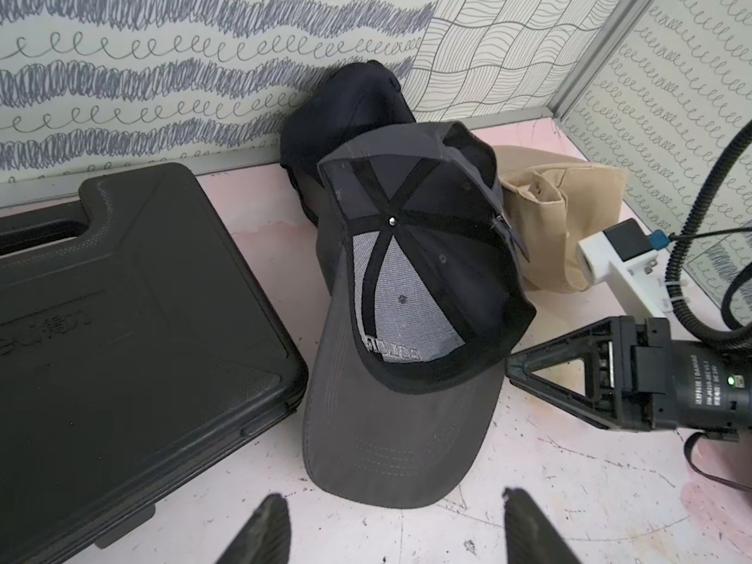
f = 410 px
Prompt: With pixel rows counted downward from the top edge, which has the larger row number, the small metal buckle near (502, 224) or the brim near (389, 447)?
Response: the brim

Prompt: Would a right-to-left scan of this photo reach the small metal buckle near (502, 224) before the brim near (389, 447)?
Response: yes

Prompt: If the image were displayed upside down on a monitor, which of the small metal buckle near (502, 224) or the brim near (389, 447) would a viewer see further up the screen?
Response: the brim

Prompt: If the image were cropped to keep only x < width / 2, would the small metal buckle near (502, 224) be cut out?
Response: yes

